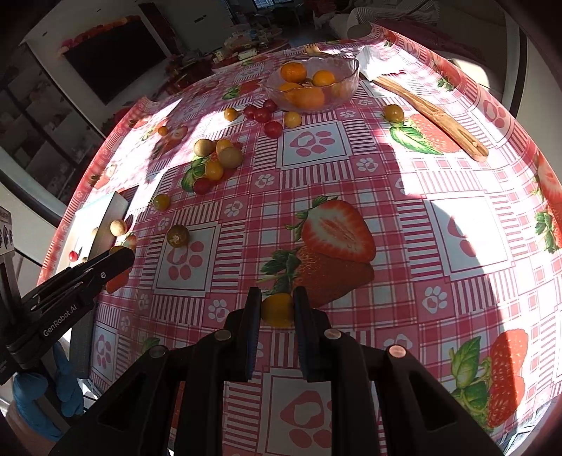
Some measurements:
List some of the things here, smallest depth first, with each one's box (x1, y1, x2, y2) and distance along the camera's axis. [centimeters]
- orange fruit: [260, 293, 294, 328], 10.7 cm
- orange fruit: [384, 104, 405, 123], 17.7 cm
- orange fruit: [292, 87, 325, 110], 19.8 cm
- red cherry tomato: [193, 177, 213, 195], 21.3 cm
- orange fruit: [205, 161, 224, 181], 21.5 cm
- red cherry tomato: [264, 121, 283, 139], 21.8 cm
- orange fruit: [284, 112, 302, 128], 21.8 cm
- pink glass bowl: [265, 57, 359, 114], 22.4 cm
- orange fruit: [280, 62, 307, 83], 22.6 cm
- orange fruit: [312, 70, 336, 87], 22.6 cm
- orange fruit: [152, 193, 170, 211], 22.6 cm
- orange fruit: [216, 139, 233, 154], 22.7 cm
- red cherry tomato: [254, 108, 272, 123], 24.5 cm
- red cherry tomato: [263, 99, 278, 113], 25.0 cm
- red cherry tomato: [243, 105, 257, 120], 25.7 cm
- orange fruit: [224, 107, 240, 121], 27.8 cm

